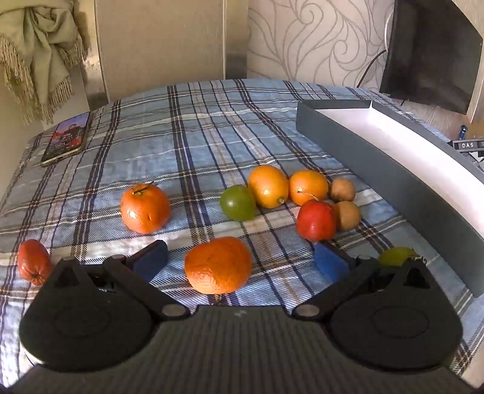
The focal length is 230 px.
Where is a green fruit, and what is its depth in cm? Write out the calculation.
Location: (237, 201)
Edge pixels: (231, 186), (244, 220)
Span in the image = sqrt((244 - 231)**2 + (220 - 186)**2) = 36 px
Actual span ~ 2.8 cm
Distance from the camera = focal length * actual span / span in the image = 230 * 2.8 / 36 = 17.9 cm
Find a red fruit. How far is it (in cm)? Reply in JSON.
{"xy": [316, 220], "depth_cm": 14.6}
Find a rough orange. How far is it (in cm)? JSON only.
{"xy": [217, 265], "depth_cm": 11.5}
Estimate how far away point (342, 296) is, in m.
0.064
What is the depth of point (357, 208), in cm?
16.3
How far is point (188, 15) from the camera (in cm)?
37.2
